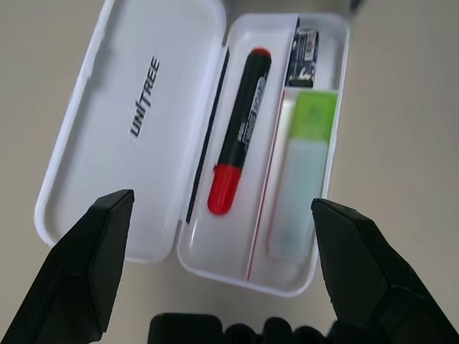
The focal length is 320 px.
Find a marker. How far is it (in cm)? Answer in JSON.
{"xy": [228, 168], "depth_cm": 21.3}
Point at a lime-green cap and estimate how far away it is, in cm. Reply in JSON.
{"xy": [315, 107], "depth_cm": 21.2}
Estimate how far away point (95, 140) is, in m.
0.177
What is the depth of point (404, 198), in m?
0.192
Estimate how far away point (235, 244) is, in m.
0.209
